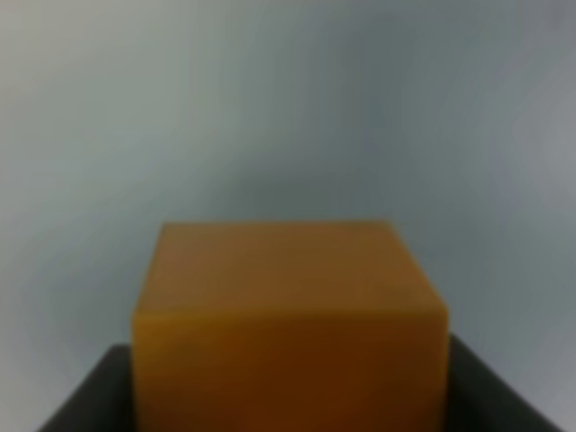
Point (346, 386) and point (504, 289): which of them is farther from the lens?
point (504, 289)
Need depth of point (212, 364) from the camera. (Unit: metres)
~0.099 meters
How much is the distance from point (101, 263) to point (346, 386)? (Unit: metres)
~0.096 meters
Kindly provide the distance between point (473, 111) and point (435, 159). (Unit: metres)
~0.014 meters
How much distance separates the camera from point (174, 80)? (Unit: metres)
~0.169 meters
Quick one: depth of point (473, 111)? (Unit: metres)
~0.186 meters
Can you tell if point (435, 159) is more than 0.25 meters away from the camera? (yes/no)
no
